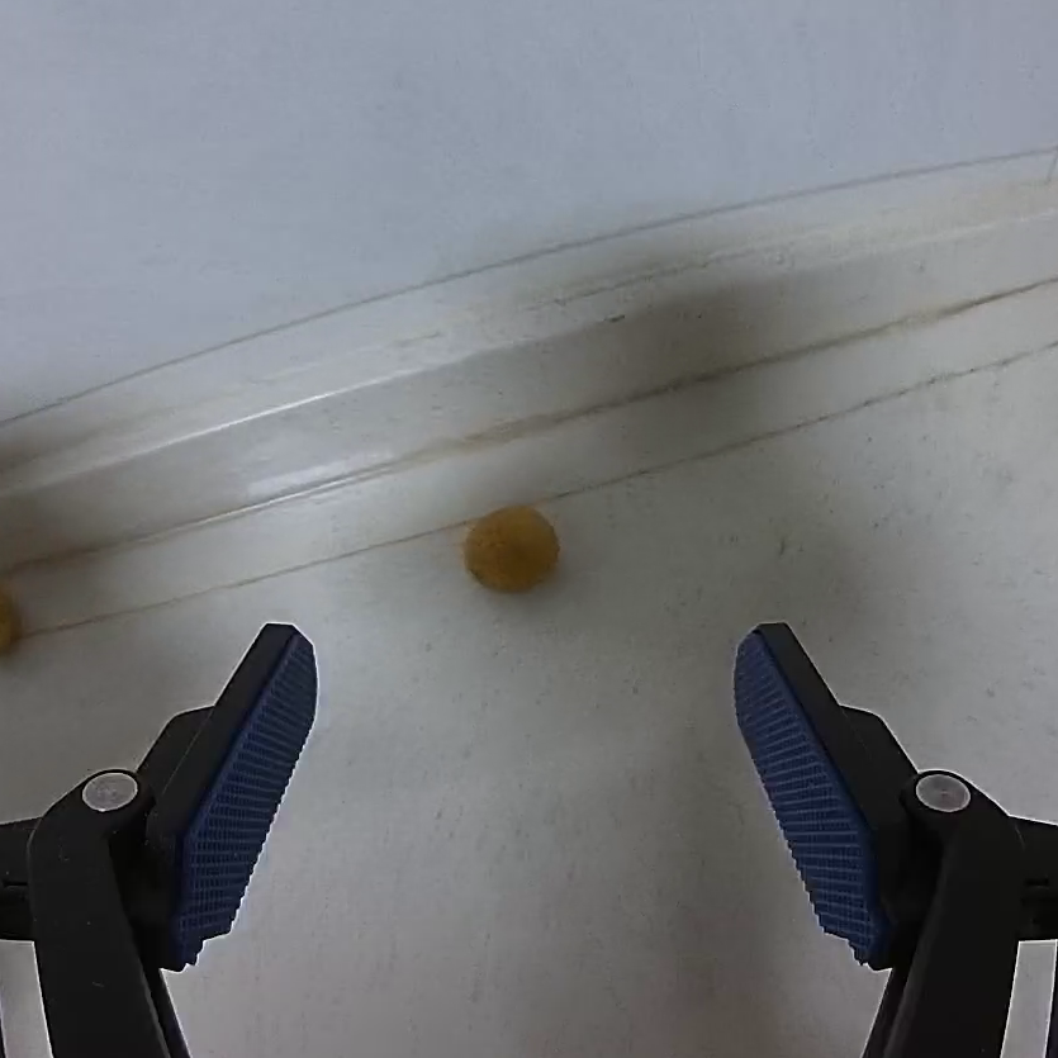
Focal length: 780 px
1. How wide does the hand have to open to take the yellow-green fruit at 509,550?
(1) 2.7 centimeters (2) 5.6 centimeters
1
